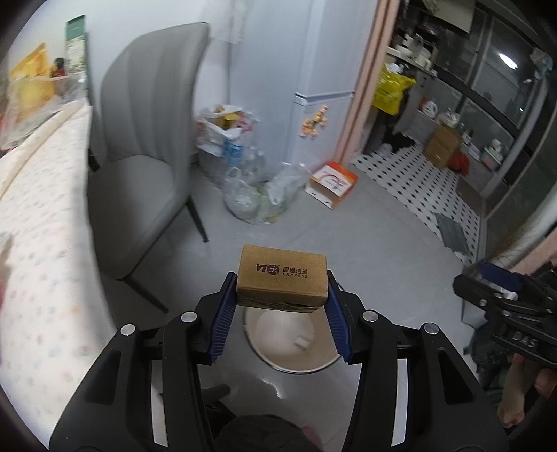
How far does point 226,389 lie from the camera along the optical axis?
576 millimetres

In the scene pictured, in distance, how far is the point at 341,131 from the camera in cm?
115.3

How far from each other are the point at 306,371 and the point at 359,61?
1.249 metres

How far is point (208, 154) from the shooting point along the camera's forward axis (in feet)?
3.569

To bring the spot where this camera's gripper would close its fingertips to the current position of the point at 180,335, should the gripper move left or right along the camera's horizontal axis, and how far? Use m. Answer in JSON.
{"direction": "left", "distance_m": 0.035}

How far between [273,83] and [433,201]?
1.525 metres

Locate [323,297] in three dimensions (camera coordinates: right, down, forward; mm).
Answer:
(23, 37, 101)

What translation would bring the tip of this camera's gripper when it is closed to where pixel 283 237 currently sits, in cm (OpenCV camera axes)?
(2.5, 3.6, 92.0)

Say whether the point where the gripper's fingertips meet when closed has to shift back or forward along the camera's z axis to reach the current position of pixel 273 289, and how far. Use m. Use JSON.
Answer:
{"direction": "back", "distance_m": 0.030}

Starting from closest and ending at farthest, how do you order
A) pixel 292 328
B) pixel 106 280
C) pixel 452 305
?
pixel 292 328 < pixel 106 280 < pixel 452 305

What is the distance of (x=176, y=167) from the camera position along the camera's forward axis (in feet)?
1.753

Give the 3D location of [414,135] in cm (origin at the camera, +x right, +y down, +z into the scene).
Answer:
(173.2, -112.0, 216.5)

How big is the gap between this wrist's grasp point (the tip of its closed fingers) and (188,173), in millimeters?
535

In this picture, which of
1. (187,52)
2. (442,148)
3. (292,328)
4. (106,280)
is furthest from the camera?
(442,148)

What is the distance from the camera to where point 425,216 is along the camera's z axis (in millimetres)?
1311

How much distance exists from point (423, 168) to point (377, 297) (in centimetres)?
158.1

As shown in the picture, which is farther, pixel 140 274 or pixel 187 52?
pixel 140 274

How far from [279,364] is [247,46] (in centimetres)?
119.6

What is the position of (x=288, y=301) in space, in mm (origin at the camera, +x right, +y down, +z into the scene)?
(5, 41, 107)

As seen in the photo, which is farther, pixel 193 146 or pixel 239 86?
pixel 193 146

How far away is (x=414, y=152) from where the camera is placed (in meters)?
1.925

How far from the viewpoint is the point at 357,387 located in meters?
0.648

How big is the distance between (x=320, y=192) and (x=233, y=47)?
3.120 ft

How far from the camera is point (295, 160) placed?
1021 mm

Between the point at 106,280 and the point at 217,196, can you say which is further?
the point at 217,196

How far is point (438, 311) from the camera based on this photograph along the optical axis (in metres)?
0.877

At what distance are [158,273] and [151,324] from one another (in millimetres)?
238
